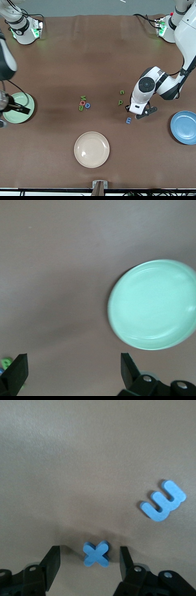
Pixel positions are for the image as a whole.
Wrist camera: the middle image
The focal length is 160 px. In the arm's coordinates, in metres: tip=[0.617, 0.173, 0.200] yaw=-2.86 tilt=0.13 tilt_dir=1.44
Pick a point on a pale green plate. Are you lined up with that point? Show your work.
Pale green plate: pixel (156, 304)
Spot straight below the gripper: (83, 304)
Gap right in the picture ≈ 0.164 m
Gap up in the picture ≈ -0.001 m
Picture right, in the arm's axes = (cos(yaw), sin(yaw)) = (cos(-2.86), sin(-2.86)) = (-0.961, -0.278)
Picture up, in the arm's axes = (-sin(yaw), cos(yaw)) = (0.278, -0.961)
Move = gap right * picture right + gap up * picture up = 0.164 * (-0.961, -0.278) + (-0.001) * (0.278, -0.961) = (-0.158, -0.045) m
Goal = tip + move = (0.617, 0.173) + (-0.158, -0.045) = (0.459, 0.128) m
Distance to move = sqrt((-0.158)^2 + (-0.045)^2) = 0.164 m
Lined up (within 0.02 m)? 0.164 >= 0.02, so no
